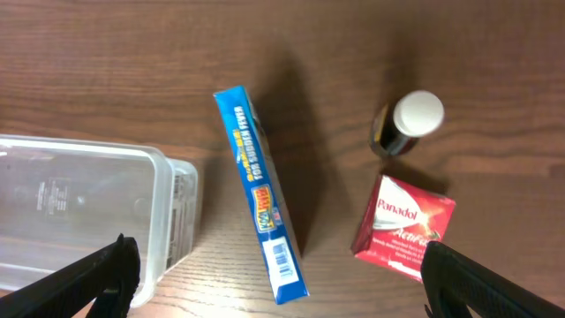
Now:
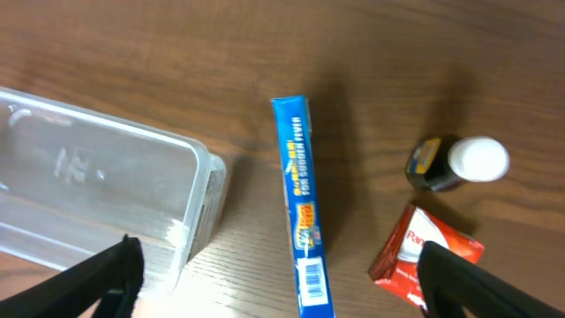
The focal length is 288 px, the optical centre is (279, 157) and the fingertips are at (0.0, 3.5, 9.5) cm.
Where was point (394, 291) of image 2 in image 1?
[375, 261]
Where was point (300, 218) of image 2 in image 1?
[257, 202]
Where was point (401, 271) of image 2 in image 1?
[377, 240]
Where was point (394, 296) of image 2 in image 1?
[377, 266]
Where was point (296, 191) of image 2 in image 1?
[249, 177]
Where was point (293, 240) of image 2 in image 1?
[255, 225]
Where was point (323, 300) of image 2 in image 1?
[294, 278]
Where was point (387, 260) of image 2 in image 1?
[365, 232]
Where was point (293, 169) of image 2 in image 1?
[243, 156]
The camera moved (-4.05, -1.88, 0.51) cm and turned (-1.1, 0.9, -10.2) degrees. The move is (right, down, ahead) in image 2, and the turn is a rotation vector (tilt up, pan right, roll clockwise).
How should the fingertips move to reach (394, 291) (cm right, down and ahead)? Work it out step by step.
In image 1: (375, 261)
Lens distortion: small
Without the rotation = (375, 261) rotated by (1.1, -0.9, 10.2) degrees = (350, 269)
Disparity in x = 350 − 394 = -44 px
Pixels from centre = 350 − 279 = 71 px
Depth = (focal length × move right − pixels from centre × move ahead) / disparity = (288 × (-4.05) − 71 × 0.51) / (-44) = (-1166.4 − 36.21) / (-44) = -1202.61 / (-44) = 27.3 cm
Right of the camera ≈ 10.9 cm
Down from the camera ≈ 12.9 cm
From the fingertips = (right, down, depth) − fingertips = (10.9, 12.9, 27.3) − (0.0, 3.5, 9.5) = (10.9, 9.4, 17.8) cm
Would the fingertips close on that exact spot? no
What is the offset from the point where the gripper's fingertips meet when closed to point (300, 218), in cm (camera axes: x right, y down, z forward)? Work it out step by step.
In image 1: (257, 202)
Lens distortion: small
Without the rotation = (257, 202) rotated by (1.1, -0.9, 10.2) degrees = (245, 191)
Disparity in x = 245 − 300 = -55 px
Pixels from centre = 245 − 279 = -34 px
Depth = (focal length × move right − pixels from centre × move ahead) / disparity = (288 × (-4.05) − (-34) × 0.51) / (-55) = (-1166.4 − (-17.34)) / (-55) = -1149.06 / (-55) = 20.9 cm
Right of the camera = (x − centre x) × depth / focal length = (300 − 279) × 20.9 / 288 = 1.5 cm
Down from the camera = (y − centre y) × depth / focal length = (218 − 157) × 20.9 / 288 = 4.4 cm
From the fingertips = (right, down, depth) − fingertips = (1.5, 4.4, 20.9) − (0.0, 3.5, 9.5) = (1.5, 0.9, 11.4) cm
Would the fingertips close on that exact spot? no
